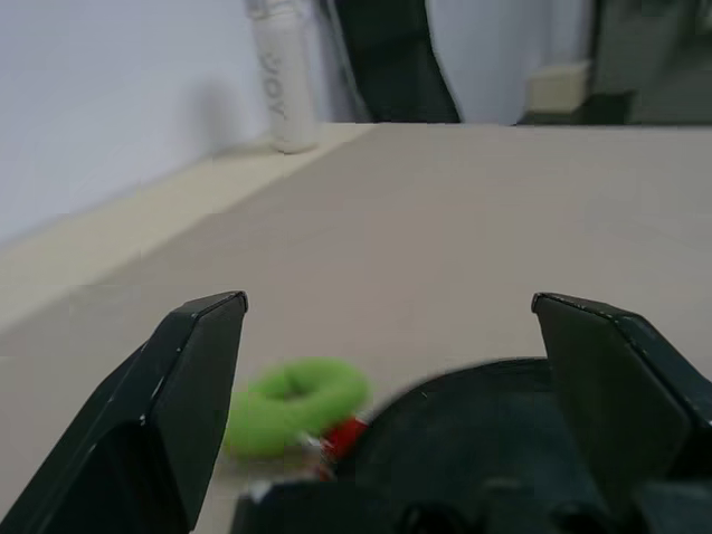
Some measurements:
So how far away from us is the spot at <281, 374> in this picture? ~0.213m
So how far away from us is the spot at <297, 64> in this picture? ~0.680m
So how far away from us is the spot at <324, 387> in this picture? ~0.201m
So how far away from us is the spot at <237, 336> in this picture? ~0.098m
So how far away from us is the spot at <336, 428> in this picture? ~0.186m
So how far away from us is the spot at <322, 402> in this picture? ~0.191m
